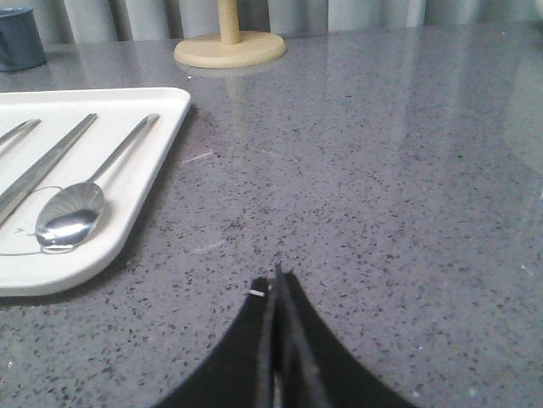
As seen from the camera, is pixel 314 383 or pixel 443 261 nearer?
pixel 314 383

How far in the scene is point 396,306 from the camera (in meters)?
0.18

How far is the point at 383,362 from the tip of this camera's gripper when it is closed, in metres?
0.07

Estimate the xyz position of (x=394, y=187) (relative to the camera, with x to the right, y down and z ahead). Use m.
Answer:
(0.079, -0.004, 0.264)

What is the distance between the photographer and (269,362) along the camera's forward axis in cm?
7.4

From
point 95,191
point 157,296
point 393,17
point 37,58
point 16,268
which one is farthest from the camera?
point 393,17

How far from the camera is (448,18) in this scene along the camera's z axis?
64.8 centimetres

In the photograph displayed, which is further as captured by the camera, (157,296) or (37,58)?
(37,58)

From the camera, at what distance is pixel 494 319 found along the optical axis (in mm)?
176

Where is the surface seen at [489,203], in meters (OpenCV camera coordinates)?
(0.129, 0.005, 0.245)

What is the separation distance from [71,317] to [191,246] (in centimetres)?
6.5

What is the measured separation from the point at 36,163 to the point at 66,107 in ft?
0.41

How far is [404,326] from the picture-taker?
0.17 metres

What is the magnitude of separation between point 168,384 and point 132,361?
19mm

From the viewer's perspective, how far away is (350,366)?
7.1 centimetres

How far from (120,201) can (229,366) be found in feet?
0.70

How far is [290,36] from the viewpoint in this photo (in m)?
0.63

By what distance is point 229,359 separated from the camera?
0.07 metres

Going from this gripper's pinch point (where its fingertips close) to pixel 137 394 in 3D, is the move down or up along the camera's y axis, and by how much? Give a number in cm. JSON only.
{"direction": "down", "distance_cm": 4.2}

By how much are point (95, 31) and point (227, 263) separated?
58.5cm

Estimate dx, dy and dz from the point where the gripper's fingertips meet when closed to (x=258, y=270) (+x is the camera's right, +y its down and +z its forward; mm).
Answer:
(-8, 6, 92)

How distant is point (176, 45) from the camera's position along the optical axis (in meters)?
0.62

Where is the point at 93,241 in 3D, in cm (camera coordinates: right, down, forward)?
(-9.7, 2.6, 23.3)

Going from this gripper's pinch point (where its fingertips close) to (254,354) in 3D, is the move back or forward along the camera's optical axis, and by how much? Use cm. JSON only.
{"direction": "back", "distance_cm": 4.1}

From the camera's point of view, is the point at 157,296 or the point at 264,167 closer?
the point at 157,296

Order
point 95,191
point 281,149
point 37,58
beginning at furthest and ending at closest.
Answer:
point 37,58 > point 281,149 > point 95,191

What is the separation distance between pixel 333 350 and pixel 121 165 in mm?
264
